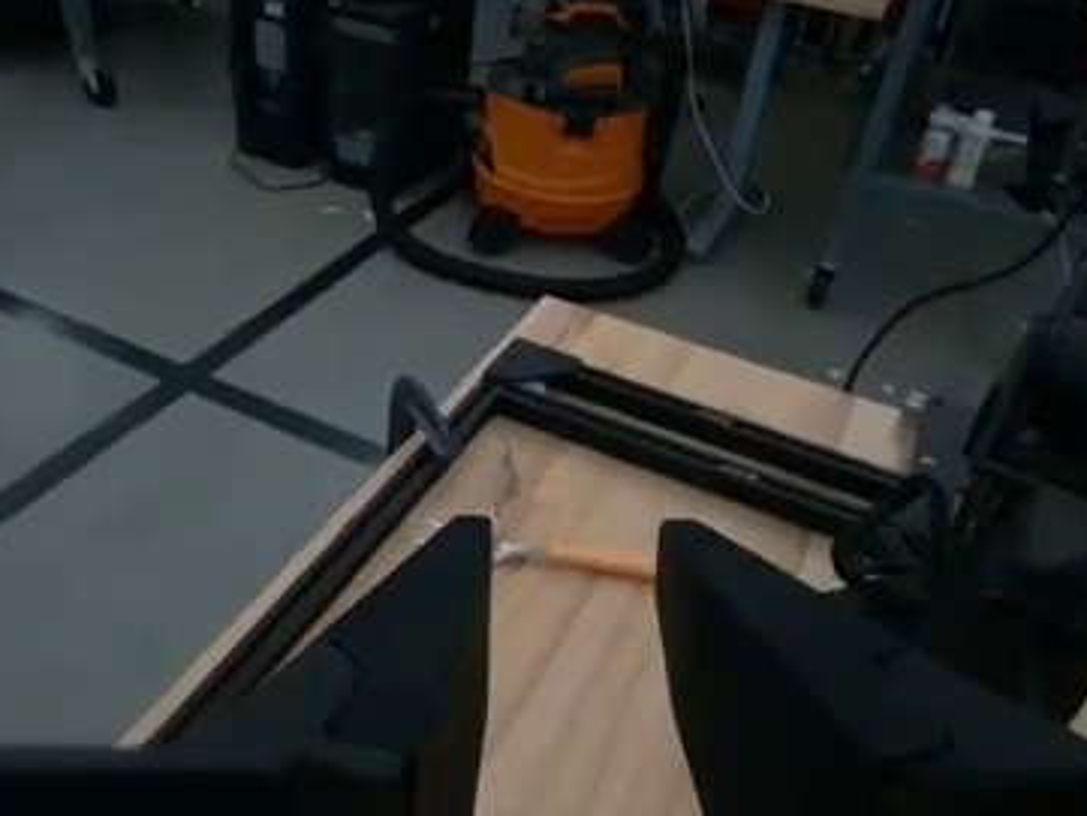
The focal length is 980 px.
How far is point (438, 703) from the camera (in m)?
0.066
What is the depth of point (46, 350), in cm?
223.5
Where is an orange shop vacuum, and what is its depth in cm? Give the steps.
Location: (579, 103)
Edges: (479, 98), (664, 279)
Apparent size = √((664 - 479)² + (279 - 98)²) = 259 px
Real size ≈ 71.5 cm
Depth = focal length × real size / apparent size = 980 × 71.5 / 259 = 270.5 cm
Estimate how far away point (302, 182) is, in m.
3.068
